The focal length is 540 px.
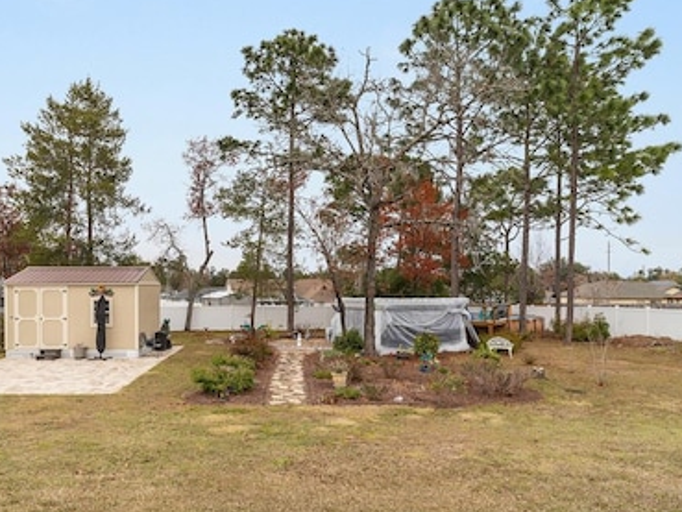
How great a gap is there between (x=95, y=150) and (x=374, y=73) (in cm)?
1280

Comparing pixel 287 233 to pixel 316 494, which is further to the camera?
pixel 287 233

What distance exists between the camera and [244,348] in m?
12.4

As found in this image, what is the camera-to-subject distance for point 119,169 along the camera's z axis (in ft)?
68.1

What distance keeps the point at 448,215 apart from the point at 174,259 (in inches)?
473

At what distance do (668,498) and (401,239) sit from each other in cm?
1876

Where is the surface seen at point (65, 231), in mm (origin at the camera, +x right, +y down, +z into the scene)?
(-11039, -959, 20296)

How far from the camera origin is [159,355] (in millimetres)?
14419

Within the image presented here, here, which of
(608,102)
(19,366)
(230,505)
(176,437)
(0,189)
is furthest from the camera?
(0,189)

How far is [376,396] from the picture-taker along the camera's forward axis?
8698mm

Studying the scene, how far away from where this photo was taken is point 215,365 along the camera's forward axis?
31.8 feet

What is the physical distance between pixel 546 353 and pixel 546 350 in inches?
44.9

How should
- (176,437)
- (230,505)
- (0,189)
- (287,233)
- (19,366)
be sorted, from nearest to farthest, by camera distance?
(230,505) < (176,437) < (19,366) < (287,233) < (0,189)

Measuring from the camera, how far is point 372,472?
4895 millimetres

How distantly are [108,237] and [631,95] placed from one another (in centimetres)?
1935

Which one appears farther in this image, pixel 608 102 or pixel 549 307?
pixel 549 307

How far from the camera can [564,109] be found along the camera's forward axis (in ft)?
61.8

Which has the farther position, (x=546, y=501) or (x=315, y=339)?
(x=315, y=339)

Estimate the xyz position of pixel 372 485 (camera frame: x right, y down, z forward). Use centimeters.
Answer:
(25, 196, 453)

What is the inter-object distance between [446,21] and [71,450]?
17302mm

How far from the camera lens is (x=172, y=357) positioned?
14024 millimetres

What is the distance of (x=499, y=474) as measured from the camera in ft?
16.3

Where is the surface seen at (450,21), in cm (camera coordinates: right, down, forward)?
(336, -751, 1850)
